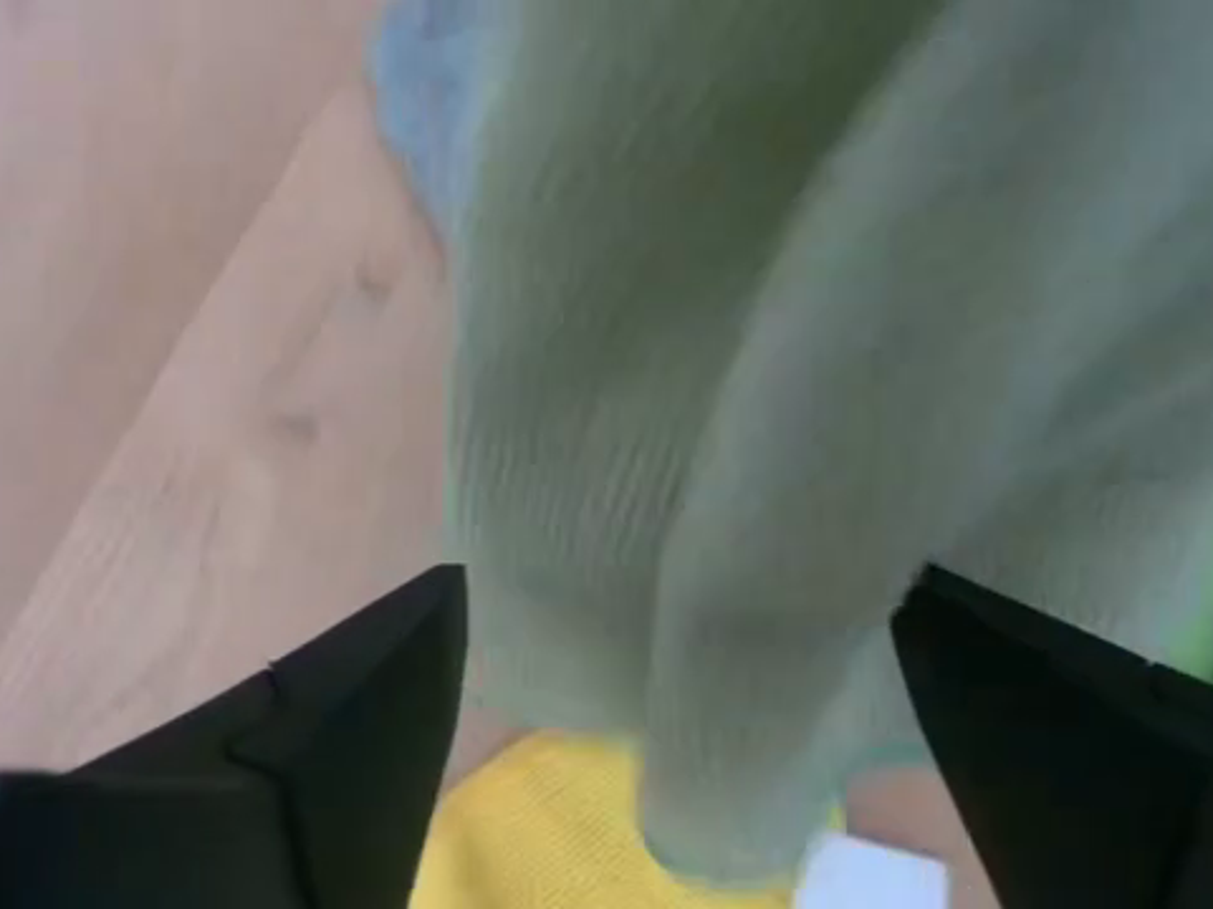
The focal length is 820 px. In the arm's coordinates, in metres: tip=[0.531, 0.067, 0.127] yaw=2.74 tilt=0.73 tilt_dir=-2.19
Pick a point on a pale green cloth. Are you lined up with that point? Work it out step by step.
Pale green cloth: pixel (809, 380)
Going straight down, the gripper lands at: (686, 605)
Gap right in the image: about 0.006 m
Gap up in the image: about 0.019 m
Image right, in the arm's axes = (cos(yaw), sin(yaw)) = (cos(2.74), sin(2.74)) = (-0.920, 0.391)
Image up, in the arm's axes = (-sin(yaw), cos(yaw)) = (-0.391, -0.920)
Move = gap right * image right + gap up * image up = 0.006 * (-0.920, 0.391) + 0.019 * (-0.391, -0.920) = (-0.013, -0.015) m
Target = tip + move = (0.531, 0.067) + (-0.013, -0.015) = (0.518, 0.052) m
Length of the move = sqrt((-0.013)^2 + (-0.015)^2) = 0.01985 m
Lined up (within 0.02 m)? 0.01985 < 0.02, so yes
